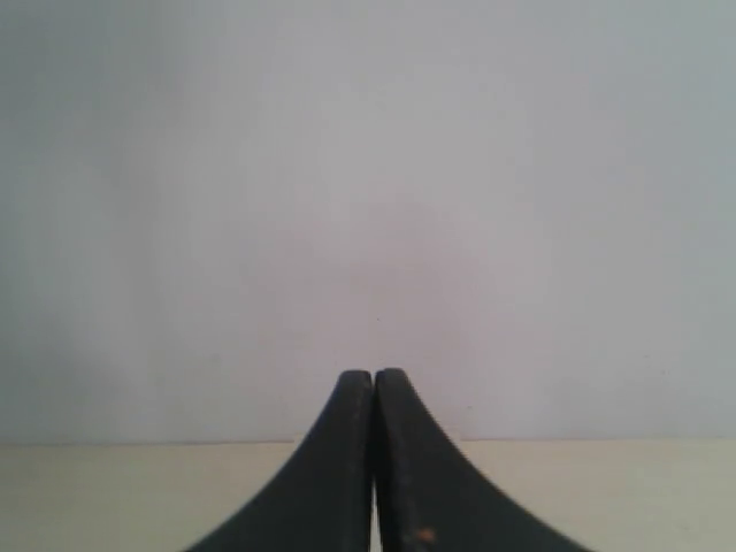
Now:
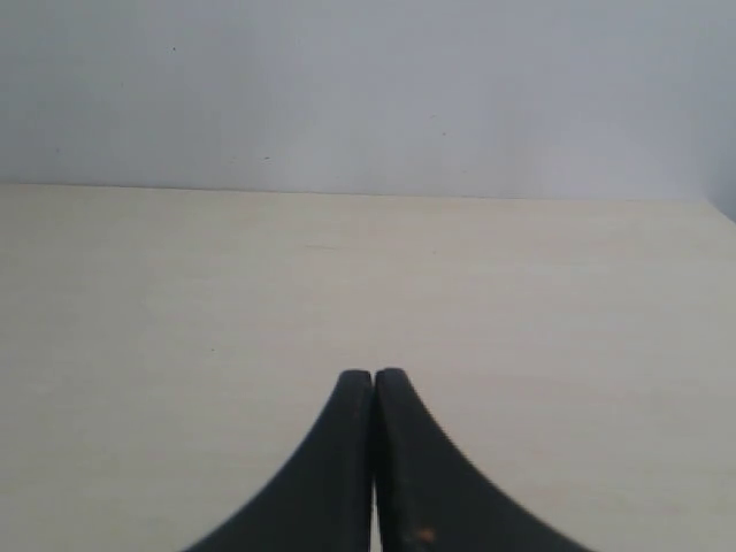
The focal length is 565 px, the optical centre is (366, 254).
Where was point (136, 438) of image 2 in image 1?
out of view
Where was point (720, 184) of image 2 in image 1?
out of view
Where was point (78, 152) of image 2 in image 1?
[300, 413]
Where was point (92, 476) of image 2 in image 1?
out of view
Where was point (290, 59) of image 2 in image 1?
[485, 317]
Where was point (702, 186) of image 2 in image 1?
out of view
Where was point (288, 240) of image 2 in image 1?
hidden
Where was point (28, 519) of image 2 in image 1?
out of view
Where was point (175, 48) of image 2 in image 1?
[380, 320]
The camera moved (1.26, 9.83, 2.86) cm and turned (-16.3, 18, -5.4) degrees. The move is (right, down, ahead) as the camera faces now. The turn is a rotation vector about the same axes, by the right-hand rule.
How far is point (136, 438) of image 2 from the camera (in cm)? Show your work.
In image 1: out of view, so can't triangulate
Depth ≈ 35.9 cm
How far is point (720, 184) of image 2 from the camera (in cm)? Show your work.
In image 1: out of view, so can't triangulate
Depth ≈ 68.3 cm
